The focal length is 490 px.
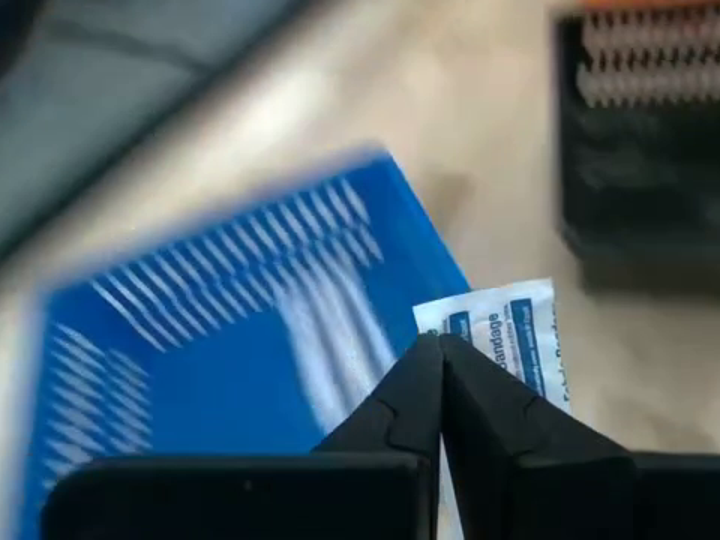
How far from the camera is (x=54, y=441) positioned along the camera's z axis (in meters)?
0.176

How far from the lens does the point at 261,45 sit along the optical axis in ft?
1.315

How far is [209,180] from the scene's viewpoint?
321mm

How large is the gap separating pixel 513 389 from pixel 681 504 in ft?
0.136

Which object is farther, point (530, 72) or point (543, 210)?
point (530, 72)

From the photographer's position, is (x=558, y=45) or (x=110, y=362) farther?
(x=558, y=45)

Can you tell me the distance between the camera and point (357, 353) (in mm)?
212

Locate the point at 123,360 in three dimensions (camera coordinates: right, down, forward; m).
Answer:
(-0.103, 0.040, 0.220)

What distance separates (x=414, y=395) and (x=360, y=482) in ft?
0.131

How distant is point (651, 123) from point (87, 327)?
0.293 metres

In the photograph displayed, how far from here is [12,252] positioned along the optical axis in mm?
301

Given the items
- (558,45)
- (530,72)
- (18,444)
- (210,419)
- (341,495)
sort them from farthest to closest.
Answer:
1. (530,72)
2. (558,45)
3. (210,419)
4. (18,444)
5. (341,495)

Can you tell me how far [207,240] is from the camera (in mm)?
203

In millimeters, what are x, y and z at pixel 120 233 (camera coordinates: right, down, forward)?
(-147, -23, 310)

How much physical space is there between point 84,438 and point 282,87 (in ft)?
0.897

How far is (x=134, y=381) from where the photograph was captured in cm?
22.3

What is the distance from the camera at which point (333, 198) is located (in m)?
0.207

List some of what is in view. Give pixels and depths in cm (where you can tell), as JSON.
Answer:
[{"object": "blue basket", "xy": [227, 330], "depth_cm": 23.5}, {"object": "bandage packet", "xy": [504, 338]}]
